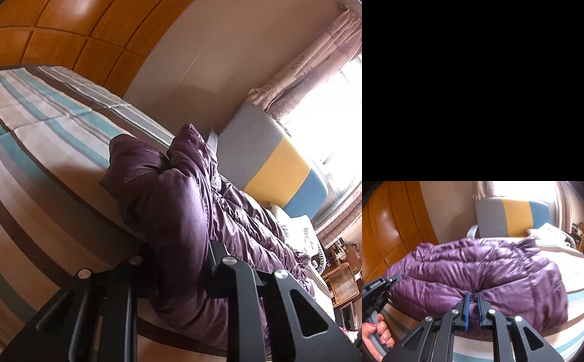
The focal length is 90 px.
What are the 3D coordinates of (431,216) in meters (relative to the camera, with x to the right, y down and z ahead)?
(-0.806, -1.088, 1.218)

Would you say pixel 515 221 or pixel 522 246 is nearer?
pixel 522 246

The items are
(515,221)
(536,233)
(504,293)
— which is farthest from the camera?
(515,221)

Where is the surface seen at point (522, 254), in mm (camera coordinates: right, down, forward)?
(119, -47, 179)

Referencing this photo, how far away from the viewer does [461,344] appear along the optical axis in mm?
110

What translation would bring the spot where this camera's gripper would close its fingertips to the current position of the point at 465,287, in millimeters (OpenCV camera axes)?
(-16, -13, 20)

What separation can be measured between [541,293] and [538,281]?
2.3 centimetres

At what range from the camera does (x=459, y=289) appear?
151 millimetres

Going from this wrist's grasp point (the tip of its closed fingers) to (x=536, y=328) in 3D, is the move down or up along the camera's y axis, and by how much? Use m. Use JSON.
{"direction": "down", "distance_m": 0.043}

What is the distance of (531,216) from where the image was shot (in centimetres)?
71.4

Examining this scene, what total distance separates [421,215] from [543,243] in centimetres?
169.1

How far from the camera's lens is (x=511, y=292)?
0.12 m

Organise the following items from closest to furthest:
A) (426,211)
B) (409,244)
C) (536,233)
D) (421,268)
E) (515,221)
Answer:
1. (421,268)
2. (536,233)
3. (515,221)
4. (409,244)
5. (426,211)

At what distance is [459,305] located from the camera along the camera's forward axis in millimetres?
93

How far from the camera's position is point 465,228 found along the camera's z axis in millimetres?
1315

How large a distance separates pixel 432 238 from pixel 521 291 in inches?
66.36

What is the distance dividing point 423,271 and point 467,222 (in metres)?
1.35

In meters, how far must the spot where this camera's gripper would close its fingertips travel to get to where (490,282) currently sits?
0.04

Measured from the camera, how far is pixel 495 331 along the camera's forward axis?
5.2cm

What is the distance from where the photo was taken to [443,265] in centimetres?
17.8

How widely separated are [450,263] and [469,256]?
0.04 meters

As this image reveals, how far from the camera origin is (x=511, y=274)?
0.454ft

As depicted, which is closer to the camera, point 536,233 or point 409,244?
point 536,233

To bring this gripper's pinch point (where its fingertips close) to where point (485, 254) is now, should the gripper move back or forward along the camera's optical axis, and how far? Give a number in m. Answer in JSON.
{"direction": "forward", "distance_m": 0.055}

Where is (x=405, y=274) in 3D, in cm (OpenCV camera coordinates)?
(-18.1, 0.1, 17.8)

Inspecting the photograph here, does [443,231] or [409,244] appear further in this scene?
[443,231]

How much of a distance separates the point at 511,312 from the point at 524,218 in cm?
115.6
